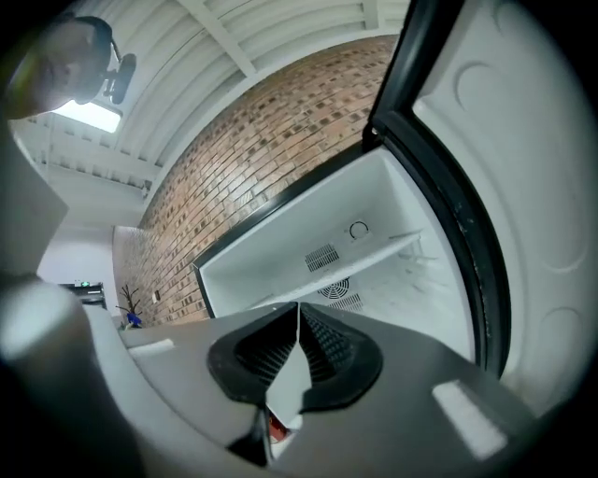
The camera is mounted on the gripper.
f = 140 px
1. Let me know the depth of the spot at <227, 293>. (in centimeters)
27.0 centimeters.
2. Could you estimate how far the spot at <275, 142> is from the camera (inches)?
24.8 inches.
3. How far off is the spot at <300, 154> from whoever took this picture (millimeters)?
579 millimeters.
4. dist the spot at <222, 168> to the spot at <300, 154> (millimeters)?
486 millimeters.
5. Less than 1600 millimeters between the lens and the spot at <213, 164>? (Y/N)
Y.
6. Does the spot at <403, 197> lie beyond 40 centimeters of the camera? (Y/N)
N.
